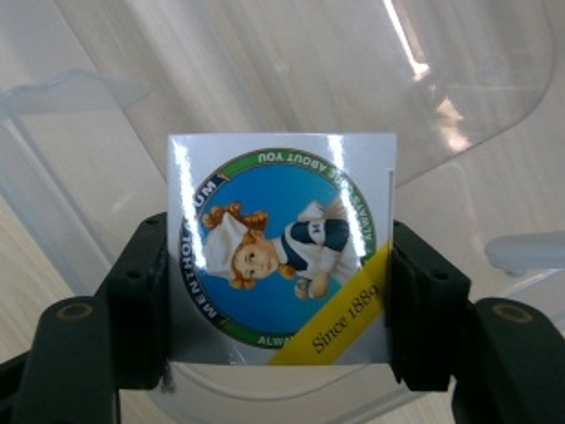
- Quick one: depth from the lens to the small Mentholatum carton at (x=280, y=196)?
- 81 millimeters
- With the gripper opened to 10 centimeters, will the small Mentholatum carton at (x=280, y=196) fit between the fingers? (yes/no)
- yes
